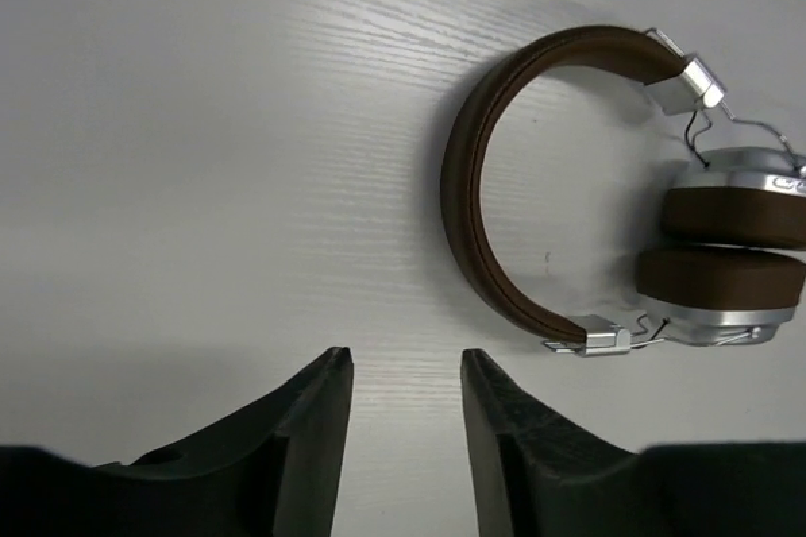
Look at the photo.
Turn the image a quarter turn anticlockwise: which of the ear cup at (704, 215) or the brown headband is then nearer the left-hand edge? The brown headband.
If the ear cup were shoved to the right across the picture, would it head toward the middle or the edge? The edge.
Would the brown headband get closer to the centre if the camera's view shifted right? Yes.
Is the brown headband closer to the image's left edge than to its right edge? No.
